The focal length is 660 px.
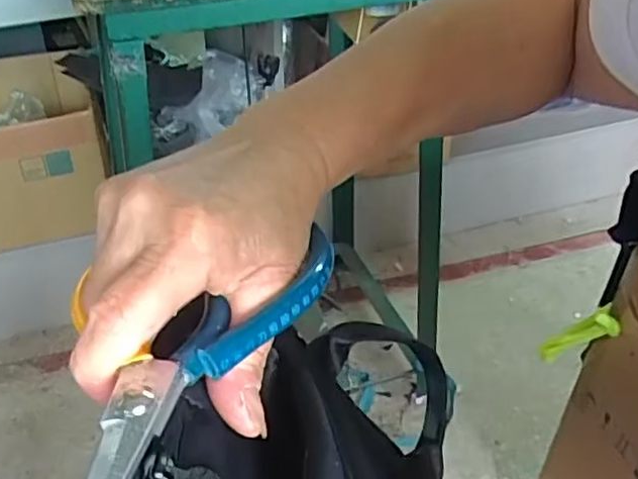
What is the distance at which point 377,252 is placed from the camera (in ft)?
5.254

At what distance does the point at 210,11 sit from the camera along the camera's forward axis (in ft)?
2.350

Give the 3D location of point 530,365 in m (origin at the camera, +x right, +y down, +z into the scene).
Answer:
(0.401, 0.240, 1.318)

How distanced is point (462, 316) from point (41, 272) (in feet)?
2.835

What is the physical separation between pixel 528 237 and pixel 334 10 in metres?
0.979

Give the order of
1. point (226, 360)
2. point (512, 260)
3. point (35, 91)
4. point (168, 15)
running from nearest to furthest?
point (226, 360), point (168, 15), point (35, 91), point (512, 260)

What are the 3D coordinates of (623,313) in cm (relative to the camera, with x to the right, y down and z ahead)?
(32.1, 7.9, 74.4)

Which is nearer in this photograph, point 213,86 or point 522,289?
point 213,86

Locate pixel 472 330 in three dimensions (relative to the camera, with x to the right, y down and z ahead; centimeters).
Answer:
(30.9, 18.6, 138.7)

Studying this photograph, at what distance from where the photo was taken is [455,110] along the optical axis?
315mm

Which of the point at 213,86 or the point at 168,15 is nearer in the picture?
the point at 168,15

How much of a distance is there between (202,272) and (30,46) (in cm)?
154.5

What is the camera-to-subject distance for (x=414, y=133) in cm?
30.4

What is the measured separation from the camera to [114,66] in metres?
0.726

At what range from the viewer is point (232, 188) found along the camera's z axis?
0.726 ft

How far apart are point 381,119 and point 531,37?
0.089 meters

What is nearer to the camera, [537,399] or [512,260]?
[537,399]

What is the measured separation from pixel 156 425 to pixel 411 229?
4.668 feet

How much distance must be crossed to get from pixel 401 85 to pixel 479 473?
0.975 meters

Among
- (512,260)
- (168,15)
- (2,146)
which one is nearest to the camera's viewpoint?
(168,15)

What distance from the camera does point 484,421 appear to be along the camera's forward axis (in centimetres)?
120.7

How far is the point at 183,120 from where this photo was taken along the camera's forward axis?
1248 millimetres

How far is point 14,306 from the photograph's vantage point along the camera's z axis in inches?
49.85
